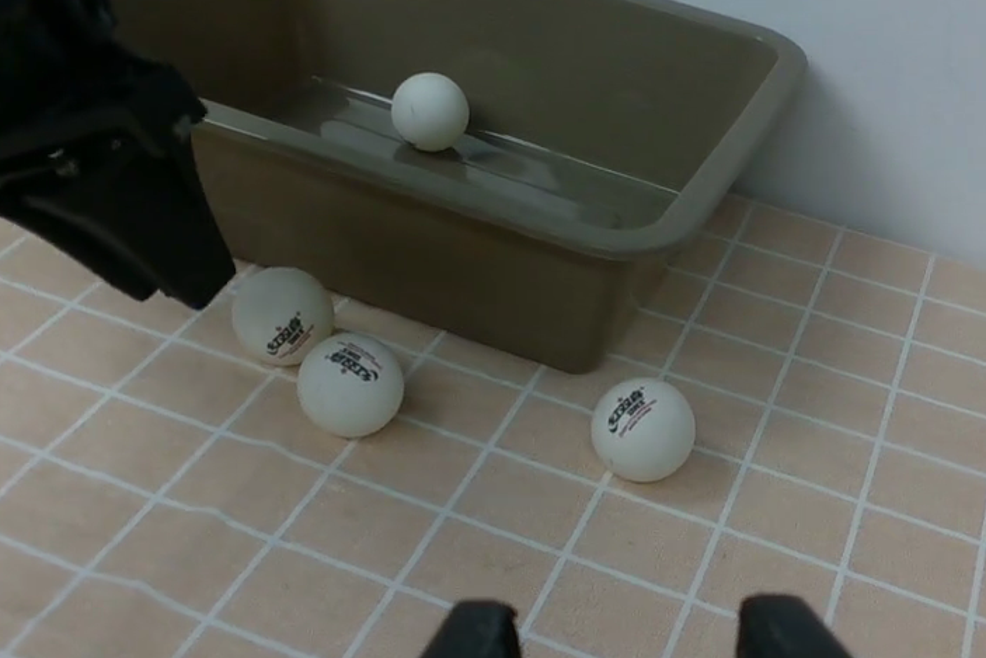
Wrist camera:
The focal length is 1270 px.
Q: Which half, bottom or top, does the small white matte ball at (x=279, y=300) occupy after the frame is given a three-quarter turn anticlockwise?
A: top
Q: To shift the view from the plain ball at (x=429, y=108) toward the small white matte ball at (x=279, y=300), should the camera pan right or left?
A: left
